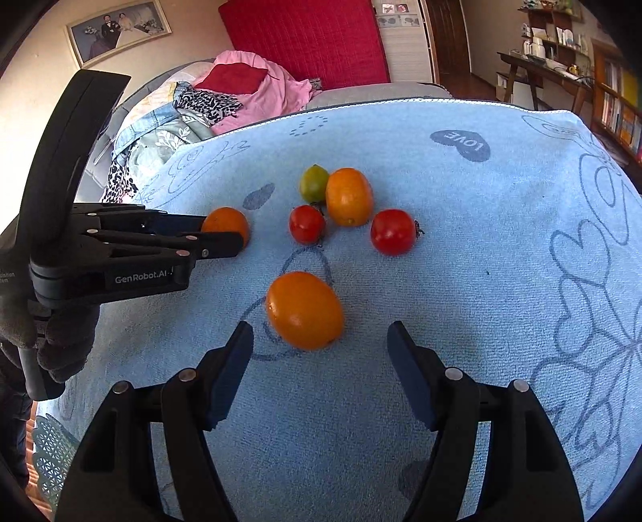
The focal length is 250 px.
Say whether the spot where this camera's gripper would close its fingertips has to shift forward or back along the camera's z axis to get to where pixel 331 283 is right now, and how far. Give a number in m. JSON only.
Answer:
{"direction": "forward", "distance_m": 0.022}

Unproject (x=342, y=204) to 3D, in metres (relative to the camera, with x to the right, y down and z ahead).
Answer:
(0.016, -0.038, 0.156)

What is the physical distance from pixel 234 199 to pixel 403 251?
0.571 ft

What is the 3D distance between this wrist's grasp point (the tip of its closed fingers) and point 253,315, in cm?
4.8

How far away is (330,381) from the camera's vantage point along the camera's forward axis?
116mm

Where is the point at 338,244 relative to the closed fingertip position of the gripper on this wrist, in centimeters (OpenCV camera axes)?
(1.3, -4.9, 3.8)

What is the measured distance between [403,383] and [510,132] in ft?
0.978

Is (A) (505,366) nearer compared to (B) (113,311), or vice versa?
(A) (505,366)

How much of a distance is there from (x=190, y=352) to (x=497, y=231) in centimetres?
22.6

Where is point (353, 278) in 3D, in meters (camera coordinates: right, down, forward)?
(0.021, 0.009, 0.149)

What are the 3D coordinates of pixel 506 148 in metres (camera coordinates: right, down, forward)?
(0.192, -0.117, 0.177)

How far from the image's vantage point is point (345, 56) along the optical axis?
2.016 m

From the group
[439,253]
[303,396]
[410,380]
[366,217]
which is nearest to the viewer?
[410,380]

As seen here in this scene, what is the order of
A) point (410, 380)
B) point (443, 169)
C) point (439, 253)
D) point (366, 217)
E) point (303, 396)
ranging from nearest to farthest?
point (410, 380) → point (303, 396) → point (439, 253) → point (366, 217) → point (443, 169)

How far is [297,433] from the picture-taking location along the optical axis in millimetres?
103

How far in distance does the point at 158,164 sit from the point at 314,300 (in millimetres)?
954

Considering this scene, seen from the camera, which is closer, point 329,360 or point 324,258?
point 329,360

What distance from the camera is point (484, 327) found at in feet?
0.348

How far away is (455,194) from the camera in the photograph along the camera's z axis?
0.537ft

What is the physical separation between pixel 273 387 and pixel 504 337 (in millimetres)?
128

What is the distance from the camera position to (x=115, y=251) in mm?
84

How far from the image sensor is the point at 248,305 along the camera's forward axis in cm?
15.7

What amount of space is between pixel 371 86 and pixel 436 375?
7.155ft

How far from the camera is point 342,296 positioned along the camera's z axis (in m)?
0.143

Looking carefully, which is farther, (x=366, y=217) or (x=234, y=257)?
(x=234, y=257)

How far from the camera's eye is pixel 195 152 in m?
0.381

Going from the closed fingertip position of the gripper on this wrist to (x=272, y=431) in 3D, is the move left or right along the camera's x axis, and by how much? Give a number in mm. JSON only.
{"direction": "left", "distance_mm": 25}
